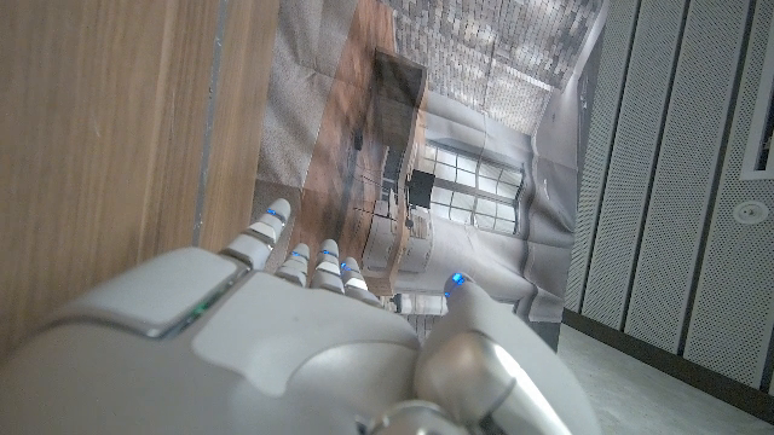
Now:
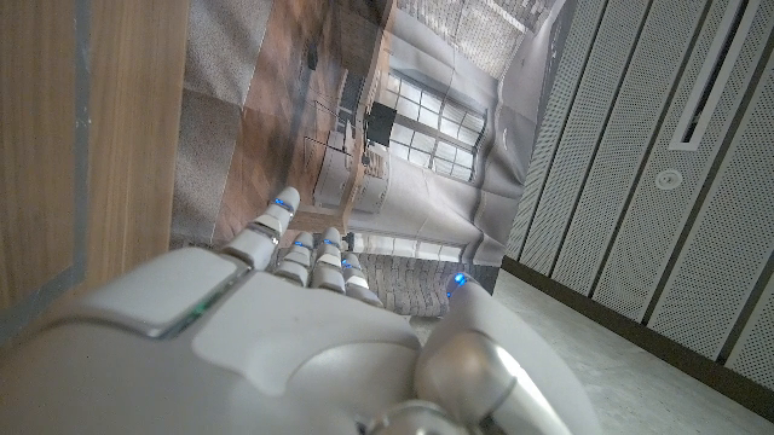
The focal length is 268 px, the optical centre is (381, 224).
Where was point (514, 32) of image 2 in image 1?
[541, 92]
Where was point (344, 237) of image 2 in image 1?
[391, 298]
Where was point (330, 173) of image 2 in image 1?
[377, 238]
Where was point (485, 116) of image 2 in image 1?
[522, 170]
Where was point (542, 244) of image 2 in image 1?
[606, 295]
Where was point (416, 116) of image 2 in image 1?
[454, 178]
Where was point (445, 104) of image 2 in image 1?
[481, 164]
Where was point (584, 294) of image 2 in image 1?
[672, 351]
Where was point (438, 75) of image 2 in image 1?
[471, 140]
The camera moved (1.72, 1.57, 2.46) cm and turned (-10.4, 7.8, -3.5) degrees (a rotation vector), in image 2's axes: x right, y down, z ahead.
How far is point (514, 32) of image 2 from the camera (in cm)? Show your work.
In image 1: (541, 92)
Lens distortion: small, but non-square pixels can throw off triangulation
Estimated depth ≈ 65.8 cm
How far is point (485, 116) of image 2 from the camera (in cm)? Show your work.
In image 1: (522, 170)
Lens distortion: small, but non-square pixels can throw off triangulation
Estimated depth ≈ 66.4 cm
